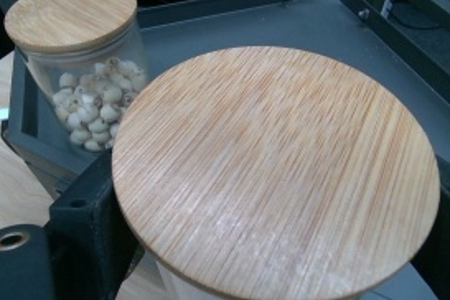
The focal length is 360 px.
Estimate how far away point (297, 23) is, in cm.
33.6
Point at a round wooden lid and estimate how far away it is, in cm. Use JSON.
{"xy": [73, 15], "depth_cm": 18.4}
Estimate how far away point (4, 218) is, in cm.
34.1
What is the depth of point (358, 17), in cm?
34.0
